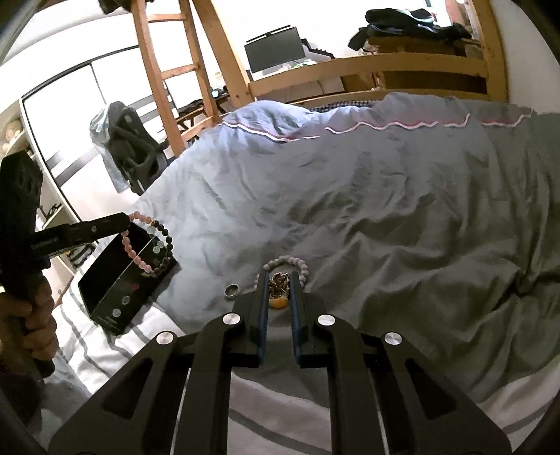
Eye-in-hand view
(1) Checking: how far is the surface at (265,150) from my camera right now (mm)?
Solution: 503 millimetres.
(2) Which is further off, the surface at (417,190) or the surface at (99,211)?
Solution: The surface at (99,211).
(3) depth from camera for the surface at (126,237)
Answer in mm.
Solution: 173 millimetres.
(4) I'd like the distance from the camera to the surface at (191,91). Answer in mm.
Solution: 2053 millimetres.
(5) I'm trying to figure out if the surface at (417,309) or the surface at (148,305) is closer to the camera. Which?
Solution: The surface at (417,309).
(6) In three-dimensional space, how far apart are the surface at (265,150) and the surface at (417,190) (mm)?
Solution: 369 millimetres.
